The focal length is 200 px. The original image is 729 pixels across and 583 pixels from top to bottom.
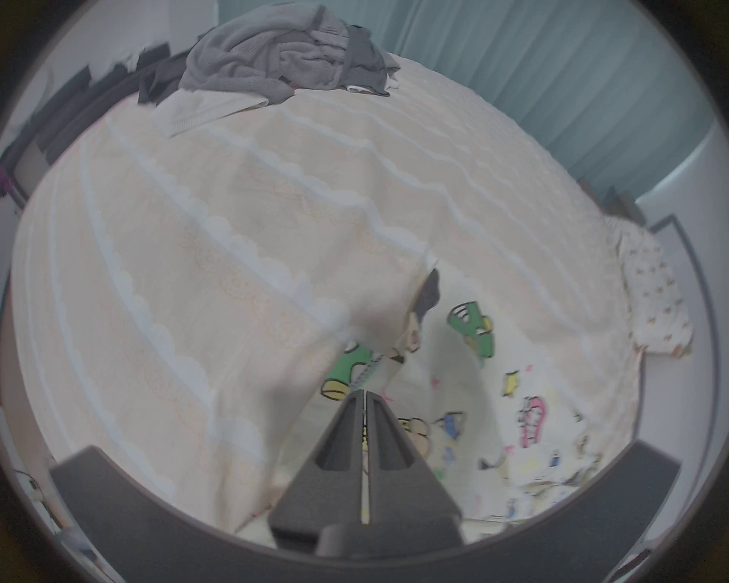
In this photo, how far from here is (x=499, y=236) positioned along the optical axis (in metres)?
0.175

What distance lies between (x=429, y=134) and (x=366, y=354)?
0.296 meters

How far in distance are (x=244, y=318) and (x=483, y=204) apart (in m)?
0.246

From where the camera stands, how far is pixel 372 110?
215 millimetres

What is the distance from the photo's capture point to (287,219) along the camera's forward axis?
4.99 inches

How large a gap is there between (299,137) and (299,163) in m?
0.048

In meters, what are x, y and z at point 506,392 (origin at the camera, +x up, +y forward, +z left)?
(-0.078, 0.121, -0.110)

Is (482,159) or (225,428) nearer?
(225,428)

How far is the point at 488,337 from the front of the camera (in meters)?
0.129

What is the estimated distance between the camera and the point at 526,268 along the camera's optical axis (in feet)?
0.565

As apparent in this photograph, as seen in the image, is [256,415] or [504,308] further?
[504,308]

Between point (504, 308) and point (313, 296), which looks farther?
point (504, 308)

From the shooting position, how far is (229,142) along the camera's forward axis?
0.140 meters

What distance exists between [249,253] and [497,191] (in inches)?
11.20

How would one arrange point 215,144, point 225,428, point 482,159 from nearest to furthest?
point 225,428 < point 215,144 < point 482,159

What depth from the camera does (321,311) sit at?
0.110 meters

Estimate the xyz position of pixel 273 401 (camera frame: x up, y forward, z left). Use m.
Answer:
(-0.057, 0.089, 0.047)

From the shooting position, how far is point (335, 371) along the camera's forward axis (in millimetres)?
97

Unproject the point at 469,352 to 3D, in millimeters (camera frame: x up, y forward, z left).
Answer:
(-41, 121, -72)

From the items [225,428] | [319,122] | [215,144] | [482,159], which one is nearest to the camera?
[225,428]

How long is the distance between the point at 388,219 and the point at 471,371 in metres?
0.124

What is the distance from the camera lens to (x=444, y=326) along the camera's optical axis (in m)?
0.123

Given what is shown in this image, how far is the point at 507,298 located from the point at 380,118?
26.5 cm
